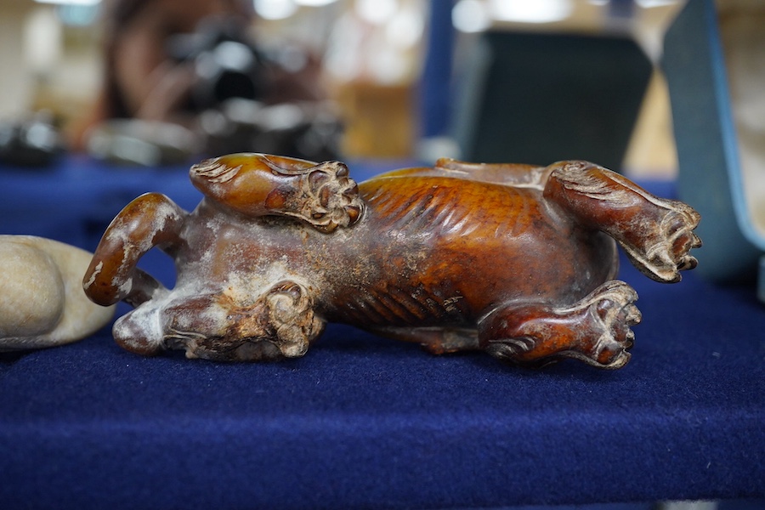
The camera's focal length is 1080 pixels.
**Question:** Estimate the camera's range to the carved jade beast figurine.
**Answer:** 24.0 cm.

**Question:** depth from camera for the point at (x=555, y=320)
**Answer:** 22.9 cm.

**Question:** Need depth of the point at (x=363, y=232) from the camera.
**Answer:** 24.2 cm.

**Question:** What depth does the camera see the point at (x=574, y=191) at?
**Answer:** 23.7 cm.

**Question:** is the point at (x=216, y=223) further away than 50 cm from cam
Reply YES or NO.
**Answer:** NO.

